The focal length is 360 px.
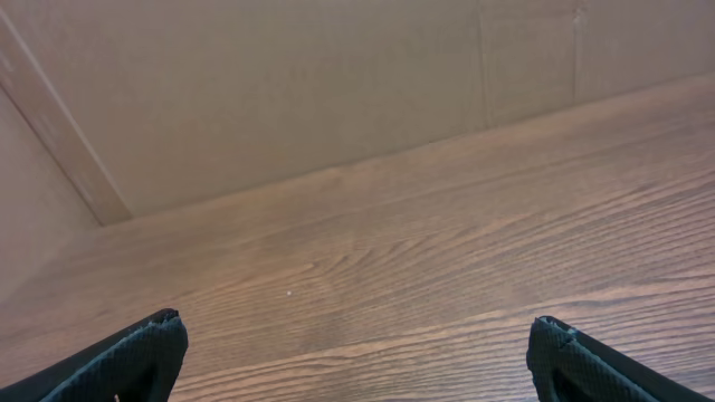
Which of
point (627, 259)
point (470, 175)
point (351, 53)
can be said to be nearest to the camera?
point (627, 259)

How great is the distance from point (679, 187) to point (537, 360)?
0.394 meters

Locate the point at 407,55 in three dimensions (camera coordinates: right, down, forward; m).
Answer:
(0.073, -0.224, 0.551)

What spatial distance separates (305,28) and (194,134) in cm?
26.0

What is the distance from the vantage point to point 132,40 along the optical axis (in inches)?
21.42

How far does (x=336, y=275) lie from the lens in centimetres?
38.5

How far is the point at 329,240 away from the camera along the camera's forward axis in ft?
1.462

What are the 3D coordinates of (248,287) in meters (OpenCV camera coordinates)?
(-0.124, 0.096, 0.405)

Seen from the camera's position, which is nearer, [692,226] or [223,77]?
[692,226]

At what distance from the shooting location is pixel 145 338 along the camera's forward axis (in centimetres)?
7.8

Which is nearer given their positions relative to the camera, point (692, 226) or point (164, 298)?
point (692, 226)

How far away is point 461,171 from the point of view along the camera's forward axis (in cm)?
50.6

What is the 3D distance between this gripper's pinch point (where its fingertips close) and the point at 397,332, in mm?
222

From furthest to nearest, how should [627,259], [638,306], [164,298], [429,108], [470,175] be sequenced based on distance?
1. [429,108]
2. [470,175]
3. [164,298]
4. [627,259]
5. [638,306]

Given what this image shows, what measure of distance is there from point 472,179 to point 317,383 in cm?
32.1

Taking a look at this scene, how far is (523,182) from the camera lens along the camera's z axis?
0.445 meters

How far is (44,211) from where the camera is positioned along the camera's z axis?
0.624 metres

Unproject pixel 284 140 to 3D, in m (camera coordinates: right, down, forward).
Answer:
(-0.128, -0.106, 0.620)

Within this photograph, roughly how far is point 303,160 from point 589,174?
0.428m

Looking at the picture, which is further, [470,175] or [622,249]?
[470,175]

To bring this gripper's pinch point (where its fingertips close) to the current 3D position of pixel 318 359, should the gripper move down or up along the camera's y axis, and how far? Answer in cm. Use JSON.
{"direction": "down", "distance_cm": 9.6}

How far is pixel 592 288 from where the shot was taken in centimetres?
28.9

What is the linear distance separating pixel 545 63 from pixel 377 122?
0.911 ft

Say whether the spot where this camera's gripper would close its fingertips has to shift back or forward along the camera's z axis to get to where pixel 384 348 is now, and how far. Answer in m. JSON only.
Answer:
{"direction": "forward", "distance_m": 0.196}

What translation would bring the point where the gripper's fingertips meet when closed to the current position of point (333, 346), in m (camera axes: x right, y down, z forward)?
(-0.021, 0.088, 0.210)

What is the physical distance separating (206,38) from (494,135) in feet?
1.538

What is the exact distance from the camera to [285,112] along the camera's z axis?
596mm
